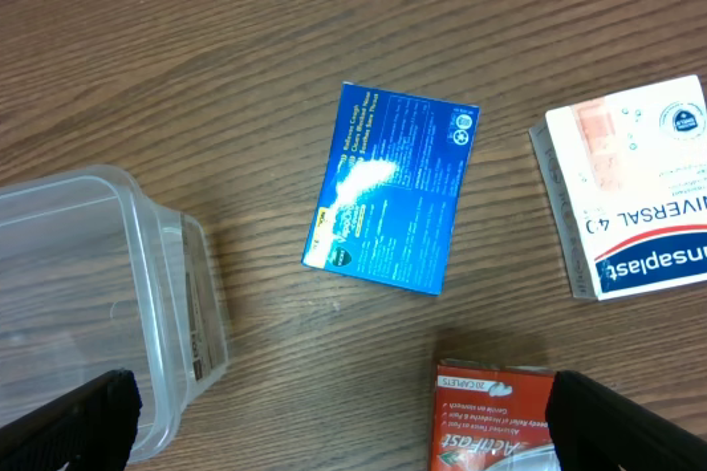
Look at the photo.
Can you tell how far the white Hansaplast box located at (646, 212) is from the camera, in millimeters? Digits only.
225
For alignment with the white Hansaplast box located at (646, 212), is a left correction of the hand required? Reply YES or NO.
NO.
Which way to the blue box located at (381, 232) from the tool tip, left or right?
right
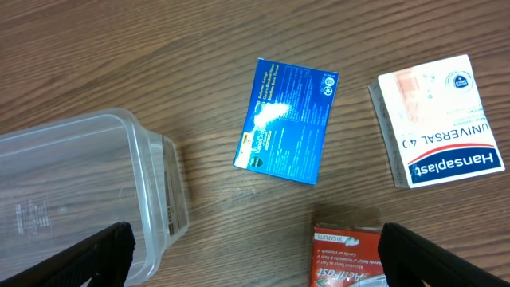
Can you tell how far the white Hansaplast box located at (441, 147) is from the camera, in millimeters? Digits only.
226
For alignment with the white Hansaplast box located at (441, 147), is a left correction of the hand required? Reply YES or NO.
NO.
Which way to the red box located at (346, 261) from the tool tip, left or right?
right
